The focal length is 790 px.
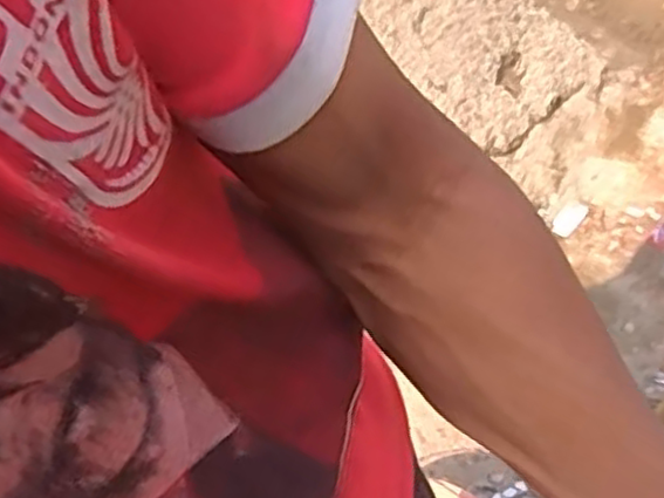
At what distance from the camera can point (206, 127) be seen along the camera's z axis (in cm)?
24.8

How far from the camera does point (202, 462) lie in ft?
1.039

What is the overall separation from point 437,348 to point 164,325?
110 millimetres

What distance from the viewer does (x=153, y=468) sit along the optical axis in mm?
293

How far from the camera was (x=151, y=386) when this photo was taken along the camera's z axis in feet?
0.929

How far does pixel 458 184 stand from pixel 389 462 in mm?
233

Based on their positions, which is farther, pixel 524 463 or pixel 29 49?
pixel 524 463

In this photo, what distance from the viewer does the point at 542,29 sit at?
6.090ft

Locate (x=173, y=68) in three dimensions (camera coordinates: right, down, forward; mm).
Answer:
(-40, -47, 225)

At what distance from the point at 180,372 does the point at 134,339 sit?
0.088 ft

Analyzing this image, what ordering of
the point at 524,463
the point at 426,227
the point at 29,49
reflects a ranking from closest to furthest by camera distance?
the point at 29,49
the point at 426,227
the point at 524,463

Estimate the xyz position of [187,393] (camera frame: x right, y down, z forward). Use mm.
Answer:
(-51, 53, 297)

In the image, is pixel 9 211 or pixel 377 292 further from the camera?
pixel 377 292

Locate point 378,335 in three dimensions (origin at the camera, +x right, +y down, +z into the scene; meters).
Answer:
(0.021, 0.037, 0.337)

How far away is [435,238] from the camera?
302mm

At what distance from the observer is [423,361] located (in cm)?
33.4

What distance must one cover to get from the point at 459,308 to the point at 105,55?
0.164 metres

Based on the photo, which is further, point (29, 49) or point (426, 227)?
point (426, 227)

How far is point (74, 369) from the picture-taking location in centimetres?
25.8

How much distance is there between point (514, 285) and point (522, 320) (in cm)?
1.5

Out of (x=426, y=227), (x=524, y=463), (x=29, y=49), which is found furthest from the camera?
(x=524, y=463)

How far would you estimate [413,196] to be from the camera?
297 mm

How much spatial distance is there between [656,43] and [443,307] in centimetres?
197.4
